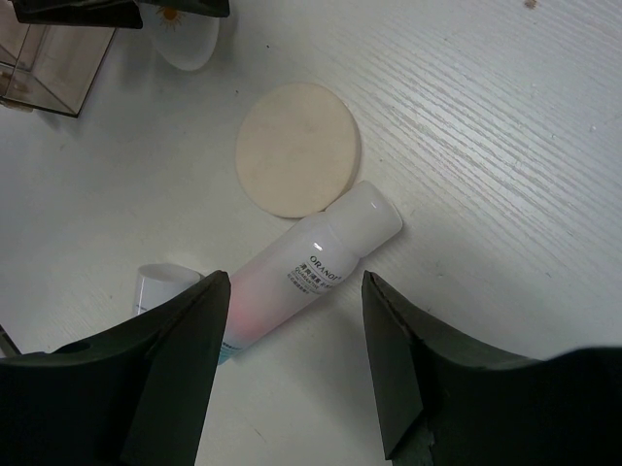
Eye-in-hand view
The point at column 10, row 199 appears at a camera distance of 377 mm.
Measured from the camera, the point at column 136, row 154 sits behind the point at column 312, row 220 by 90 mm.
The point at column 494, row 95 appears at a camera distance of 213 mm.
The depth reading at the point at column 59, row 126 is 345 mm.
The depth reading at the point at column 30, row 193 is 365 mm.
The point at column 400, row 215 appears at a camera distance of 236 mm.
